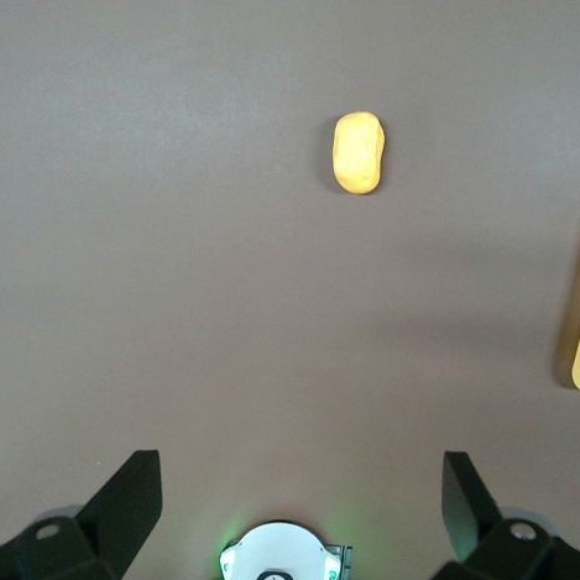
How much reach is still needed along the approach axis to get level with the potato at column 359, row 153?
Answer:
39.2 cm
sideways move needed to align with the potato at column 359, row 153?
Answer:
right 3.9 cm
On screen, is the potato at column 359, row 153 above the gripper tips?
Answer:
yes
